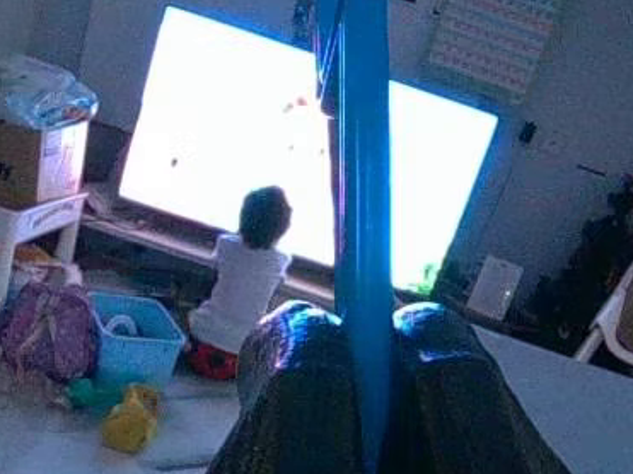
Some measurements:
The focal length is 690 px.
(1) How far from the camera would you say the spot at x=374, y=72 is (centimeters)?
Solution: 9.2
(2) Please tell me the depth of the spot at x=357, y=132 as seen from the camera. Answer in centimeters.
Solution: 8.8
(3) Can you tell if the spot at x=354, y=98 is closer to the camera than the spot at x=256, y=413? Yes or no?
Solution: No.
(4) Checking: how far is the spot at x=338, y=372 from my camera right now (centimeters)?
Solution: 7.4
(5) Range to the spot at x=268, y=411 (centimeters)?
Solution: 6.8
(6) What is the depth value of the spot at x=464, y=401 (centimeters)?
Solution: 6.9
(7) What distance separates the spot at x=374, y=72 from the spot at x=357, y=132 (centimeters)?
Solution: 0.9
